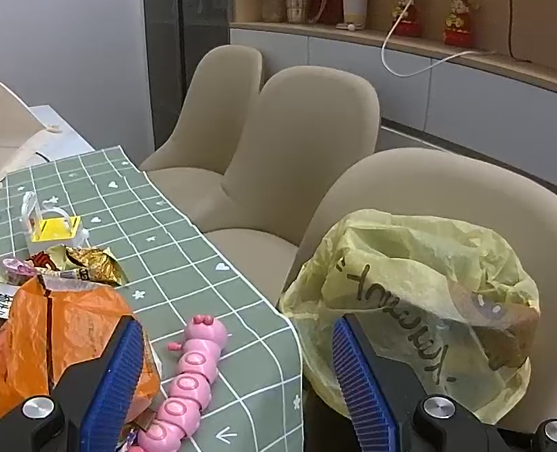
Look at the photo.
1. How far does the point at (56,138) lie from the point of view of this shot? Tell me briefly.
It's roughly 87.3 centimeters from the lens.
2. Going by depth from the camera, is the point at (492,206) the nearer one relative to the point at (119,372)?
no
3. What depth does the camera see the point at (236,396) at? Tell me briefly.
Its depth is about 32.3 centimeters.
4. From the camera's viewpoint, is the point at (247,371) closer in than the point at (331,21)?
yes
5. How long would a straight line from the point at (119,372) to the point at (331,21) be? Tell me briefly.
They're about 150.3 centimeters apart.
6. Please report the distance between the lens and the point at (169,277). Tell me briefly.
Around 45.4 centimeters.
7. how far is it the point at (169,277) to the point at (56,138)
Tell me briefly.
62.7 centimeters or so.
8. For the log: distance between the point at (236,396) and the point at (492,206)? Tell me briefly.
Straight line: 35.6 centimeters.
